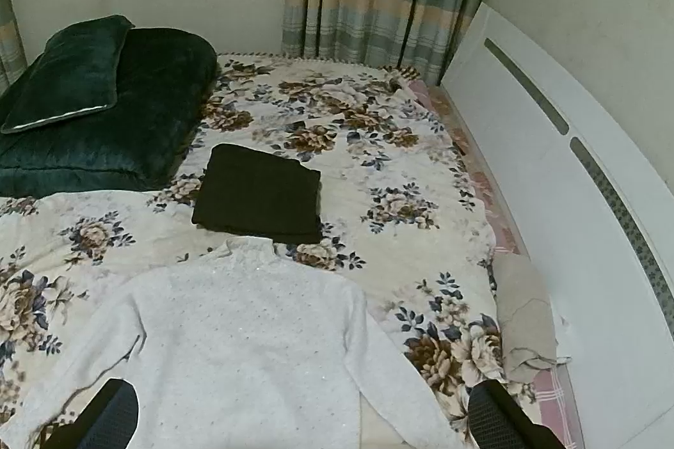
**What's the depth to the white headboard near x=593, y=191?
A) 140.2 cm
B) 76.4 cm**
B

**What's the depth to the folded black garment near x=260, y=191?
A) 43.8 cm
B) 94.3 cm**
B

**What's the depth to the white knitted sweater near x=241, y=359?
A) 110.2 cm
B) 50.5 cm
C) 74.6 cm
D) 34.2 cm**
C

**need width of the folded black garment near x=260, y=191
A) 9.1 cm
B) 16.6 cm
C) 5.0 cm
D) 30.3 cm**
D

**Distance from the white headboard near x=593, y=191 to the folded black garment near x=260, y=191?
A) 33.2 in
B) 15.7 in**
A

